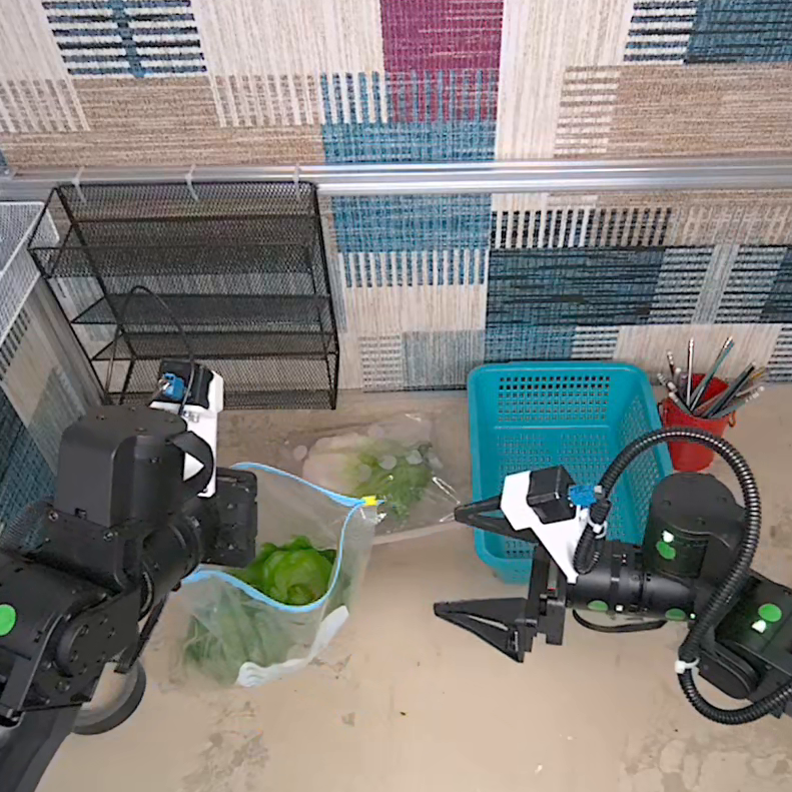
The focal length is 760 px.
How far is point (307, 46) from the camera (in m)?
0.843
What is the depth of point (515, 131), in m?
0.935
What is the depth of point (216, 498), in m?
0.542
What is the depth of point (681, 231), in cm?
105.7
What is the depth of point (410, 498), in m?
1.026
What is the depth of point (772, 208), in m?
1.026
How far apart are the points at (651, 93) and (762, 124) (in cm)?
14.8
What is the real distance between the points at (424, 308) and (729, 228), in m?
0.445
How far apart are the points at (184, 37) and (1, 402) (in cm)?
51.8
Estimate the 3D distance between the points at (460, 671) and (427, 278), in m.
0.556
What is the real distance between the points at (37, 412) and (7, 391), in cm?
8.5
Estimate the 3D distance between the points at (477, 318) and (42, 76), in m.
0.631
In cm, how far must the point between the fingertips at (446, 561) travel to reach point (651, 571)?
16.5
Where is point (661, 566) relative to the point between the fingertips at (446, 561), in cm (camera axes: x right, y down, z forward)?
15.2, -0.7, -8.5
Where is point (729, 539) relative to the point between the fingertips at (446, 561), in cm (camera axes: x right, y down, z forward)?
18.5, -3.0, -12.7
